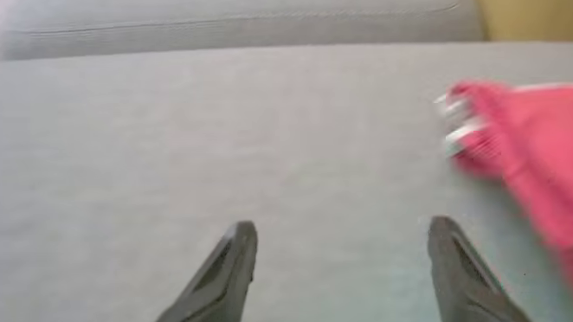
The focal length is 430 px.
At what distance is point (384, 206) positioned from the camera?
0.584 ft

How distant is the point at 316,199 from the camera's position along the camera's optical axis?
0.184 m

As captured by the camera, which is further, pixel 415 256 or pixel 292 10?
pixel 292 10

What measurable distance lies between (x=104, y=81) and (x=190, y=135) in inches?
3.73

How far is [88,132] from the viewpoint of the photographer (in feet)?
0.782

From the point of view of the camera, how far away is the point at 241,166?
0.205m

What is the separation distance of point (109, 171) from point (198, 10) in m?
0.309

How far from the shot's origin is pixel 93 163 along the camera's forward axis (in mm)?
216

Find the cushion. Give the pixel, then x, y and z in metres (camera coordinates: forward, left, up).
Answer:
(40, 244), at (0.178, 0.097, -0.034)

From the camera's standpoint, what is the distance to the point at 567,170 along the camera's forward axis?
0.401 feet

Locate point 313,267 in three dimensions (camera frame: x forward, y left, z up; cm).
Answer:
(15.7, -1.0, -4.0)

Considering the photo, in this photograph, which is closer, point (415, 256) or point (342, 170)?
point (415, 256)

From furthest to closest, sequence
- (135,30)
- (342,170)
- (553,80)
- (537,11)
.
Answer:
(135,30) > (537,11) > (553,80) > (342,170)

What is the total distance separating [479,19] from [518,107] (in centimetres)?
38.3

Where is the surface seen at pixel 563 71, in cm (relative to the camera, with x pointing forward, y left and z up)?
(26.7, -18.1, 6.0)

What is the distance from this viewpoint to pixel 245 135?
225 mm

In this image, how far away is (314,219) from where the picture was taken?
17.5 cm

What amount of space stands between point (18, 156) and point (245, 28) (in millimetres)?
292
